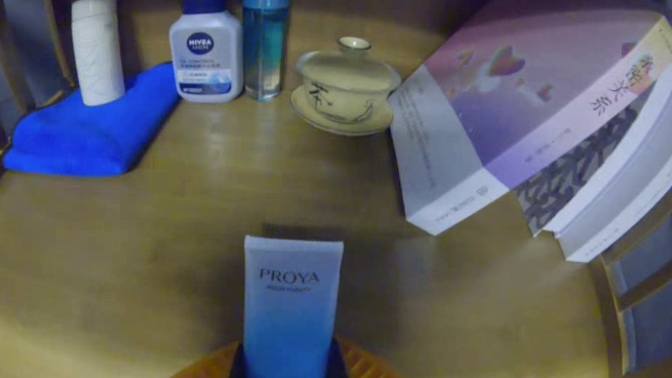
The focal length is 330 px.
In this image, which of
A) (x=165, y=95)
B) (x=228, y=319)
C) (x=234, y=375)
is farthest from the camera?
(x=165, y=95)

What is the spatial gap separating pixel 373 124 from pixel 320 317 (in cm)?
18.8

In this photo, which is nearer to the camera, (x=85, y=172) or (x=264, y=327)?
(x=264, y=327)

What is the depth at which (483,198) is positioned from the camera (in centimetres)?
17.2

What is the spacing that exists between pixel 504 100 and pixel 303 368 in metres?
0.184

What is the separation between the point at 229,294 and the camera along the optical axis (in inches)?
6.07

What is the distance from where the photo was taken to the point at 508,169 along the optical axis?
153 mm

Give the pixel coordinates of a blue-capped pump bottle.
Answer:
(205, 51)

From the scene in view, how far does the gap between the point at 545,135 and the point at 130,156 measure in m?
0.255

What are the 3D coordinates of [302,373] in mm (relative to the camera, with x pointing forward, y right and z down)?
(114, -11, 87)

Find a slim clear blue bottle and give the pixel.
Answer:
(267, 35)

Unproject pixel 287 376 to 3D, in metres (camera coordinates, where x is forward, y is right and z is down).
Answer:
(0.112, -0.018, 0.088)

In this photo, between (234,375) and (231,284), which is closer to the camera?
(234,375)

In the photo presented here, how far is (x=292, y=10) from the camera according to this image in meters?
0.246

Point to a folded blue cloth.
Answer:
(92,131)

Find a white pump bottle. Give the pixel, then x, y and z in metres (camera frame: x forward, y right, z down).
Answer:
[97,40], at (0.197, -0.198, -0.158)

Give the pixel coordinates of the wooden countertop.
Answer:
(120, 273)

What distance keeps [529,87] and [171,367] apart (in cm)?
24.6

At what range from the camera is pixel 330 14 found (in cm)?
24.9

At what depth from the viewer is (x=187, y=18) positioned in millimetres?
198

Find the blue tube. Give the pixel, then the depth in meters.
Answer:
[290,349], 0.117 meters

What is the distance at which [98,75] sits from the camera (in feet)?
0.694

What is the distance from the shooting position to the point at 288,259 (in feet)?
0.406
